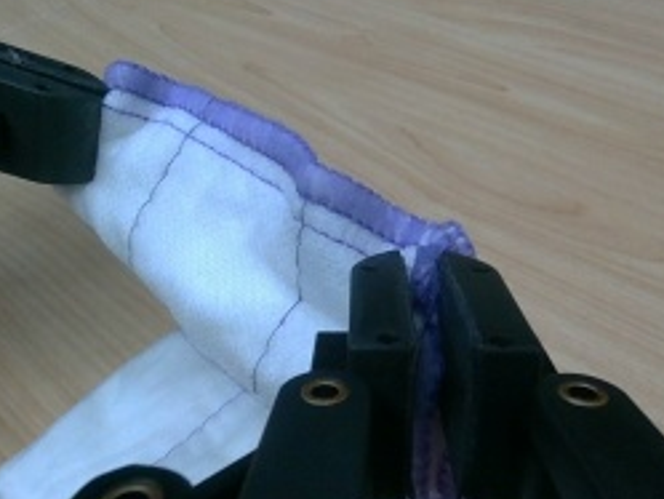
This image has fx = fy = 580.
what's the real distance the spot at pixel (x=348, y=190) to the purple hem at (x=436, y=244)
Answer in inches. It comes to 0.7 inches.
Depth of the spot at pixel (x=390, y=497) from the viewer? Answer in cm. Close to 7.9 centimetres.
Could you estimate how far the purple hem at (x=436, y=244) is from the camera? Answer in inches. I'd say 3.9 inches.
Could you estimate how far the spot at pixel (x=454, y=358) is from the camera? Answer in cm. 8.2 centimetres from the camera.
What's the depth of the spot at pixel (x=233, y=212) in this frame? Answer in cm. Approximately 11.2 centimetres.
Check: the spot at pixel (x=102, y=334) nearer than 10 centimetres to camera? No
